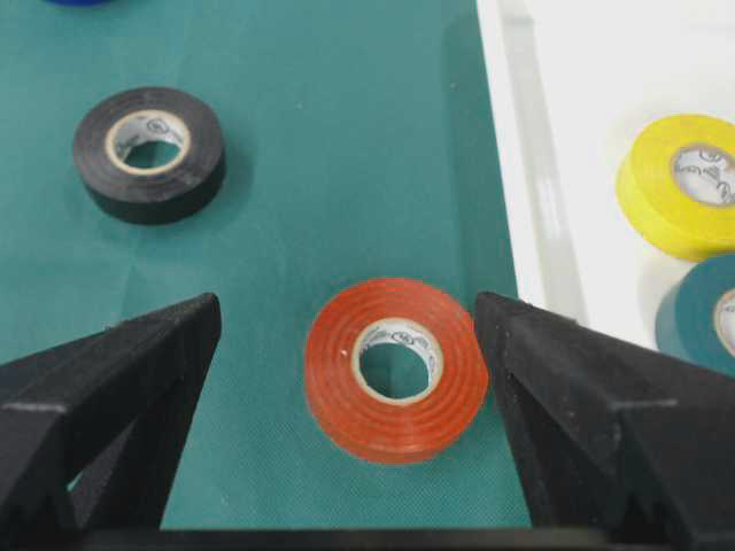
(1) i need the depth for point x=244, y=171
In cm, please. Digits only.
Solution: 35.2
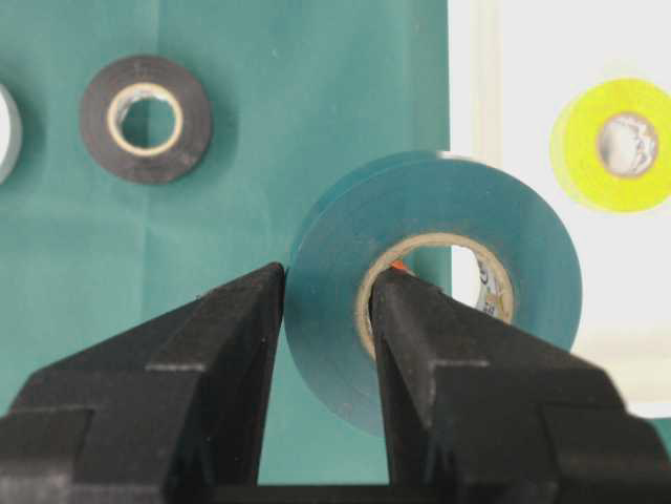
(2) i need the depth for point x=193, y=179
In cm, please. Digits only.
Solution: 36.6
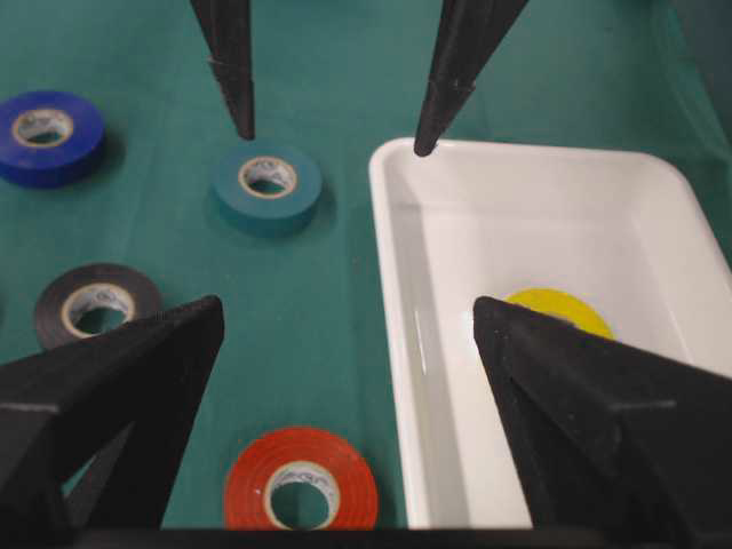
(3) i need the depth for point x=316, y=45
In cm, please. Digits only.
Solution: 58.7
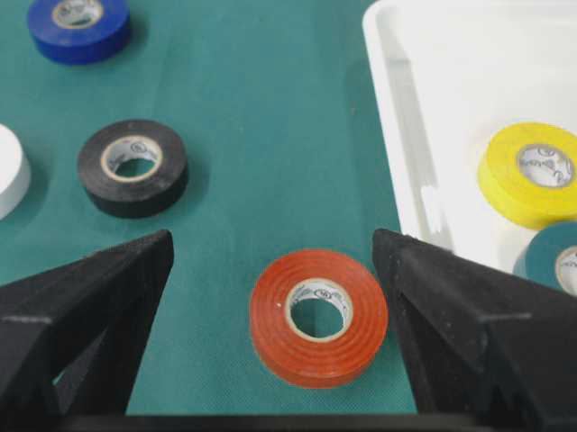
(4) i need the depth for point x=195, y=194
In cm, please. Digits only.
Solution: 36.8
